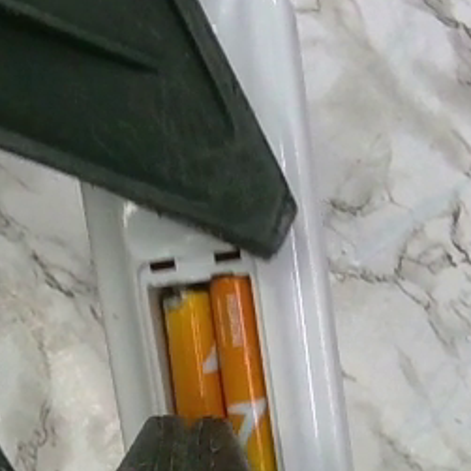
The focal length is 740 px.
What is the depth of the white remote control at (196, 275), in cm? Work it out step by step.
Actual size: about 4.7 cm
Edge pixels: (97, 288), (324, 259)
Size in the image = sqrt((324 - 97)^2 + (288 - 259)^2) = 229 px
Depth = focal length * actual size / size in the image = 740 * 4.7 / 229 = 15.2 cm
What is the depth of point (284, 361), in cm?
14.6
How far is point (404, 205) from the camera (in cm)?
34.5
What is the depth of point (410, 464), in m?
0.335
